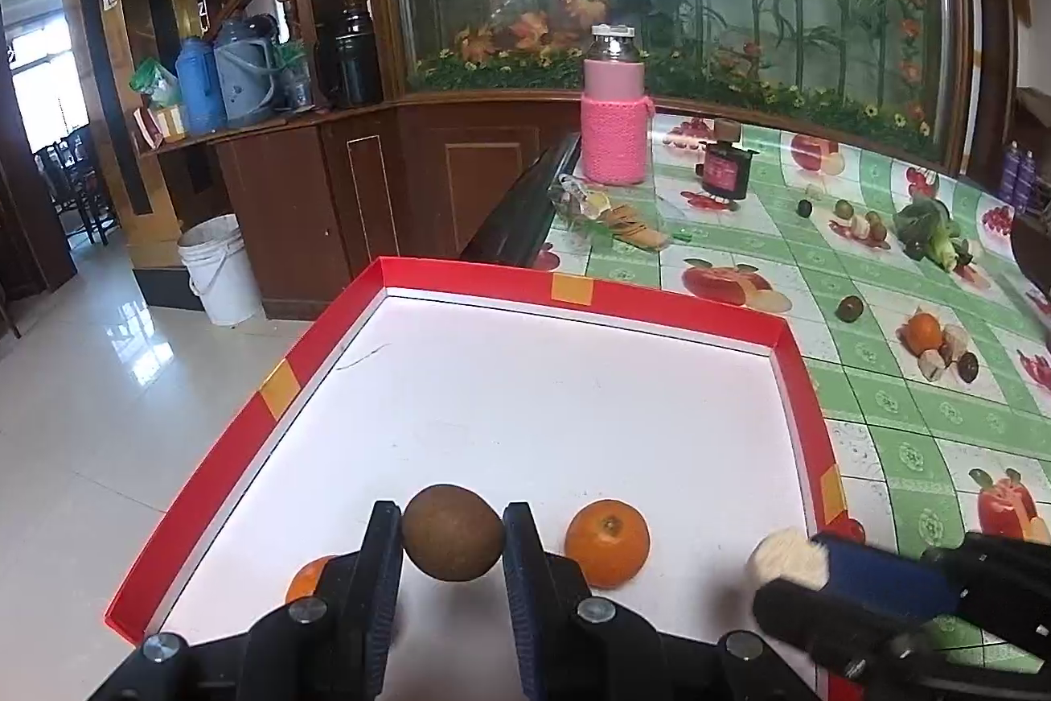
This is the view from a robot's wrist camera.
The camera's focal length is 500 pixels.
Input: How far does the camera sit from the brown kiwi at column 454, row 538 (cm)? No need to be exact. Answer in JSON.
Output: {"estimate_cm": 11}
